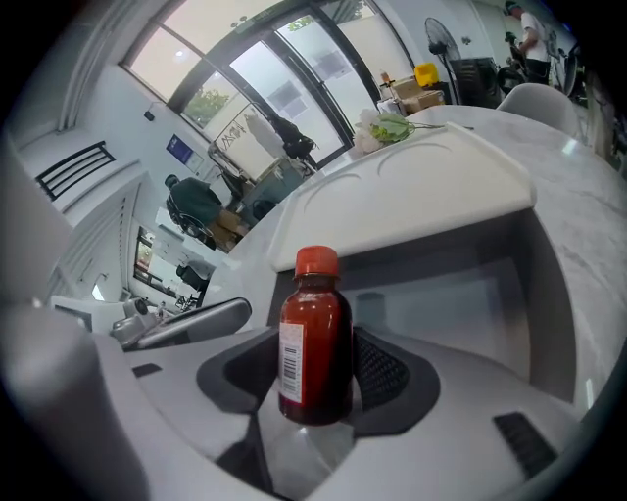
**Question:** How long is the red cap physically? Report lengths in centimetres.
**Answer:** 2.5 centimetres

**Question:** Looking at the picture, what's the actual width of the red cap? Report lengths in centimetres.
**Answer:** 1.6 centimetres

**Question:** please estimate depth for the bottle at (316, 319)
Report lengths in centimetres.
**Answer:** 7.6 centimetres

